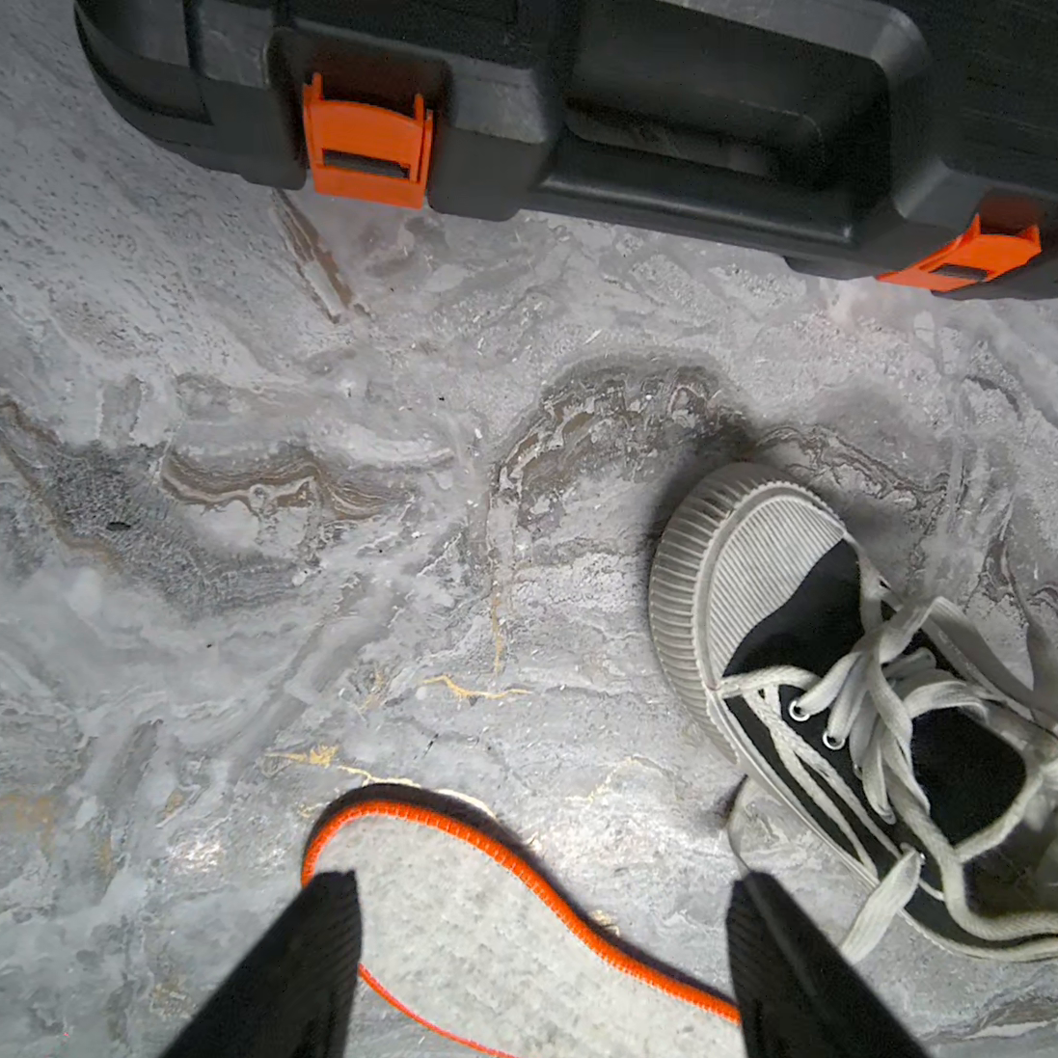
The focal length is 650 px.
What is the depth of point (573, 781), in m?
0.280
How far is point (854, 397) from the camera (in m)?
0.296
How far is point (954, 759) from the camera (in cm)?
22.2
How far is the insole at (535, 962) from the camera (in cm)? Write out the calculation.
Actual size ≈ 7.2 cm
Opposite edges: (475, 1048), (574, 908)
Size in the image = √((574 - 475)² + (1048 - 908)²) = 171 px
Distance from the camera = focal length · actual size / size in the image = 650 · 7.2 / 171 = 27.4 cm
